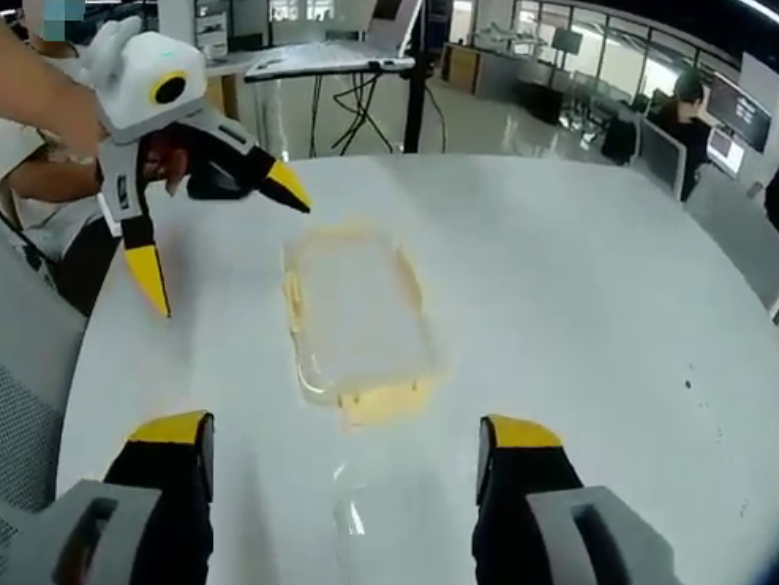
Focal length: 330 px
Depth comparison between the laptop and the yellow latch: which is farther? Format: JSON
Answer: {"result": "laptop"}
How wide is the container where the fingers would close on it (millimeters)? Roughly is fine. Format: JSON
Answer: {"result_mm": 113}
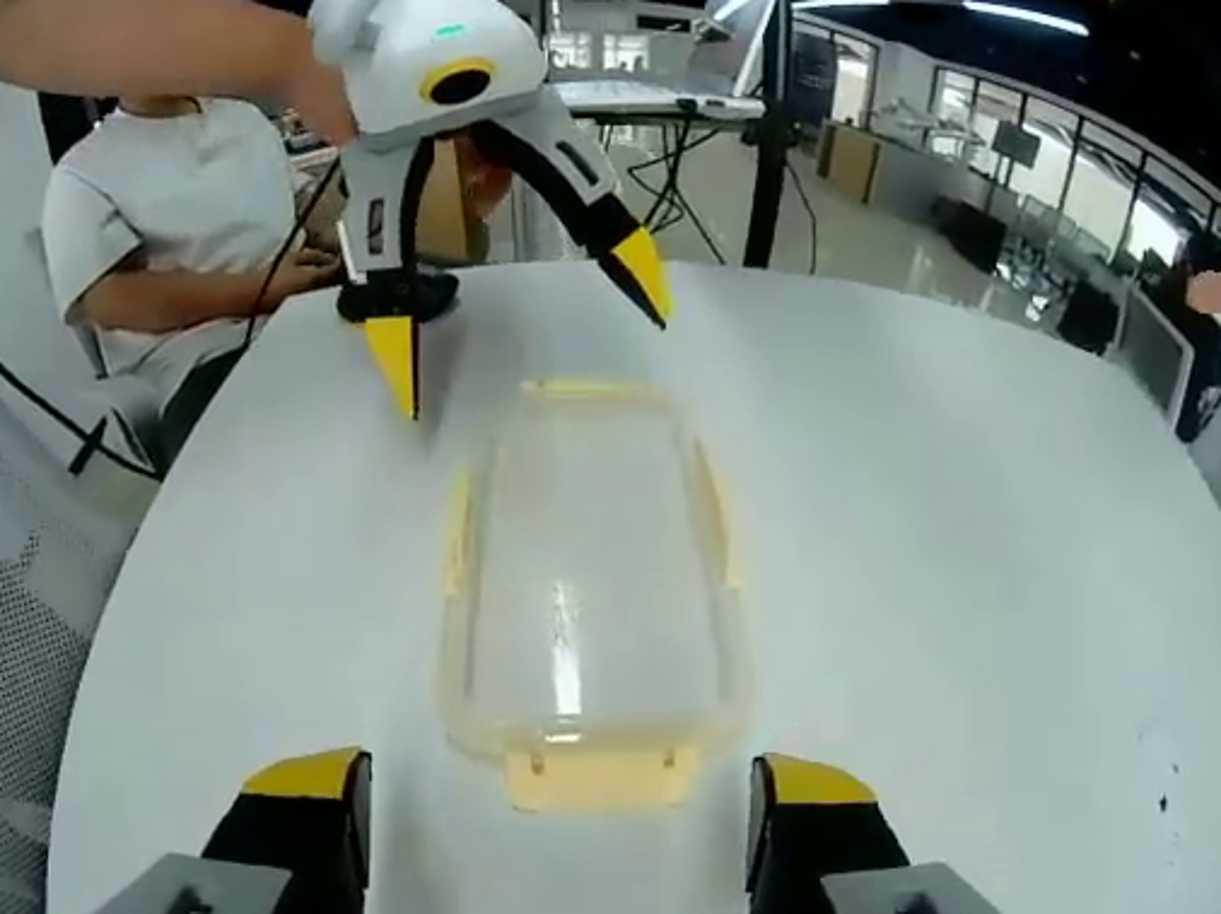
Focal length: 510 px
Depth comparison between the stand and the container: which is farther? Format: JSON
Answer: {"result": "stand"}
